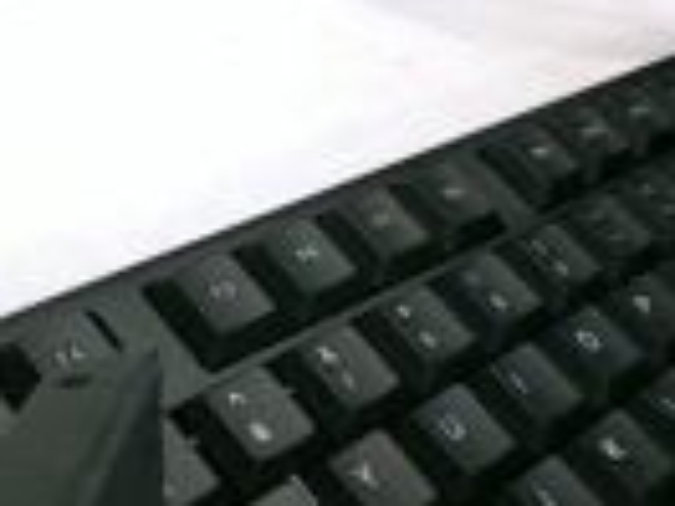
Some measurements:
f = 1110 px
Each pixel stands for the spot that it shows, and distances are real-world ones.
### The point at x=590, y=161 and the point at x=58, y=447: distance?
~17.7 centimeters.

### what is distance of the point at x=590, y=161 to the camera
~23.9 centimeters.

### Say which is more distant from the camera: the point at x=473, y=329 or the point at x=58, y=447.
The point at x=473, y=329.

